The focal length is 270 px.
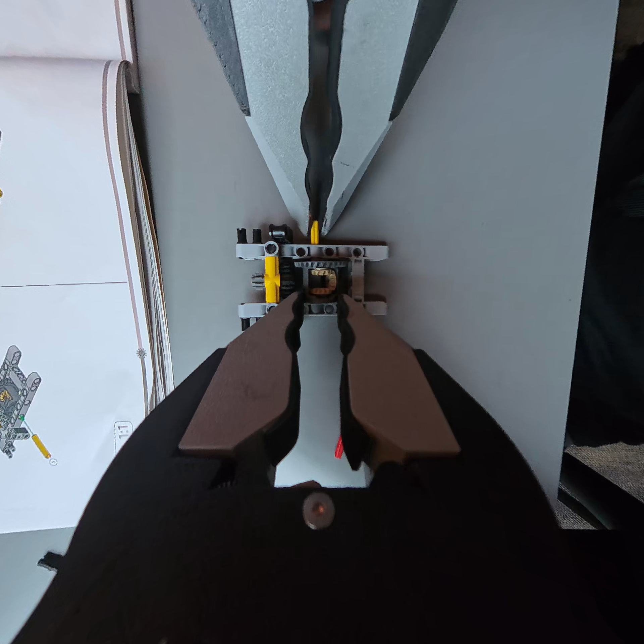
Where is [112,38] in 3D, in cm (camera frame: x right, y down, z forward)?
(-11.4, -15.4, 14.7)

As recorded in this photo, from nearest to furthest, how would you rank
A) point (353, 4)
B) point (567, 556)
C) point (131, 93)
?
1. point (567, 556)
2. point (353, 4)
3. point (131, 93)

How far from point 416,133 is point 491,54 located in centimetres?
6.3

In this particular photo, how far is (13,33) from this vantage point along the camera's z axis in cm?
14.5

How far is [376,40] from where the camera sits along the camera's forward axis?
0.095m

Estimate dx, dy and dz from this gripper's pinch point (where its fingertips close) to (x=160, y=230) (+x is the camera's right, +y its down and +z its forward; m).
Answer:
(-0.095, -0.039, 0.007)

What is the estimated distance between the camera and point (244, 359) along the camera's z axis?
0.296 ft

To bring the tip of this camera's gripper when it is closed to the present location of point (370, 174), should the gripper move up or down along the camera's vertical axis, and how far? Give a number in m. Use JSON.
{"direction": "up", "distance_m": 0.073}

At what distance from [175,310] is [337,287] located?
0.099 meters

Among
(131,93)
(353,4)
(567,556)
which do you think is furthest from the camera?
(131,93)

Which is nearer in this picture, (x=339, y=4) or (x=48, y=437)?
(x=339, y=4)

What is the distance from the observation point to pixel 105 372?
15.9 centimetres

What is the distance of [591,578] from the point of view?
7.46 inches

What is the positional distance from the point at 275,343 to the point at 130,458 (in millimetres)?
50

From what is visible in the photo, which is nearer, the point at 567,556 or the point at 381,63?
the point at 567,556

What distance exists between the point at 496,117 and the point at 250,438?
0.216m

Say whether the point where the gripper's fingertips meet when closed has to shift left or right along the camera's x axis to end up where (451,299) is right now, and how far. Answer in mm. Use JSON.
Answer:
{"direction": "right", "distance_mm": 81}

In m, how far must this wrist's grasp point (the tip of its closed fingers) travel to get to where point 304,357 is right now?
0.042

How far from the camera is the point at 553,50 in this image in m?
0.160

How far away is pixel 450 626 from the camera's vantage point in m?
0.038

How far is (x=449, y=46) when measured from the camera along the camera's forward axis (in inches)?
6.20

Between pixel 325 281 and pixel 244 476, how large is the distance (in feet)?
0.369

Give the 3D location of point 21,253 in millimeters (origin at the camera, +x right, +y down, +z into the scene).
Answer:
(-168, -38, 151)

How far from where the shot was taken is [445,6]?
9.1 cm

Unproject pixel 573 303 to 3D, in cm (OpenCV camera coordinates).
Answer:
(15.9, -1.2, 17.1)

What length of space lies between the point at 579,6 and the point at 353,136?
17.8 centimetres

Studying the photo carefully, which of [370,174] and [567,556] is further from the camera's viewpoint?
[370,174]
